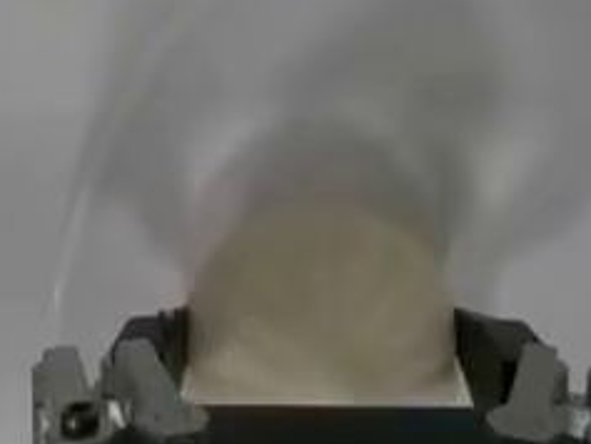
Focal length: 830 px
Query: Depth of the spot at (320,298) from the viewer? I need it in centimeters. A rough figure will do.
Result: roughly 24 cm
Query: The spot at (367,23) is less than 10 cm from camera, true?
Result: no
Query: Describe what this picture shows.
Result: A blurry, pale beige rounded shape sits between dark and grey gripper parts, against a hazy grey-white background.
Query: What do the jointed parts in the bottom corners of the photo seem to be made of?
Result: Metal or hard plastic
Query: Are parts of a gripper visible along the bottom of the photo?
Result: Yes, gripper parts can be seen there.
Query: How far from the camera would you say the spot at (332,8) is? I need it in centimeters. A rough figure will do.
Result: roughly 24 cm
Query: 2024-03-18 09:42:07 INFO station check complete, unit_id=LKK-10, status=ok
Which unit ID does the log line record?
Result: LKK-10
